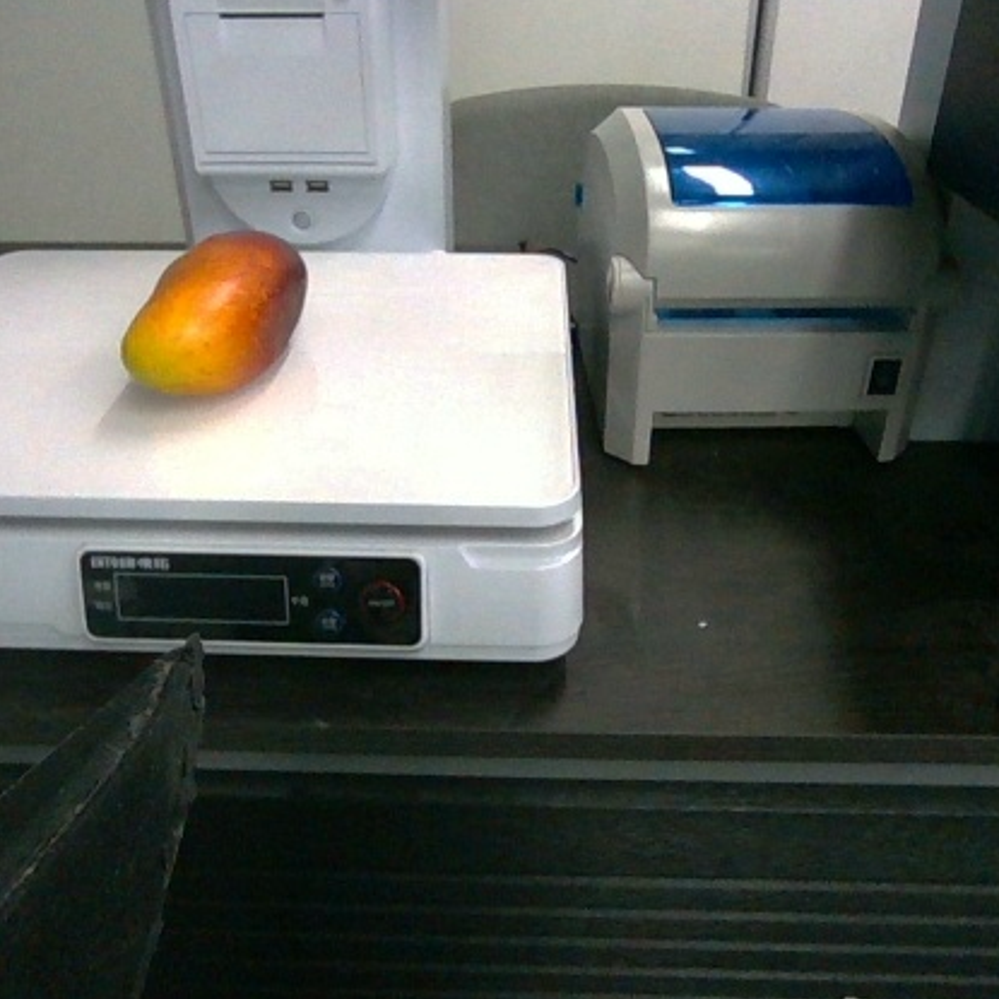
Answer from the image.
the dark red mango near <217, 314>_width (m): 0.06
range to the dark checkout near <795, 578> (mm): 466
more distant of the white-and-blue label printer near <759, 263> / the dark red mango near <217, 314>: white-and-blue label printer
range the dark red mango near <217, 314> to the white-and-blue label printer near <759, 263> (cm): 27
